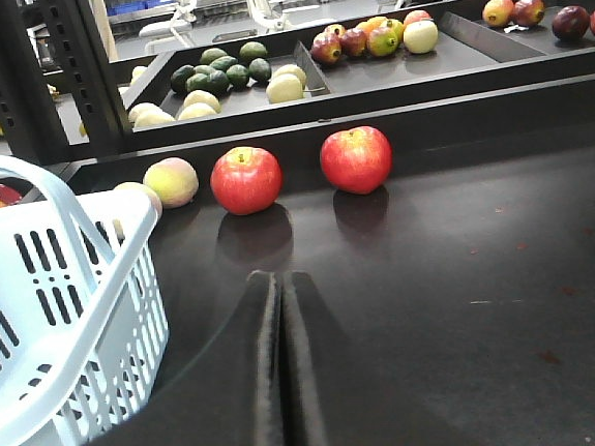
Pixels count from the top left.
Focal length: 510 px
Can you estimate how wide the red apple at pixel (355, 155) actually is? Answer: around 94 mm
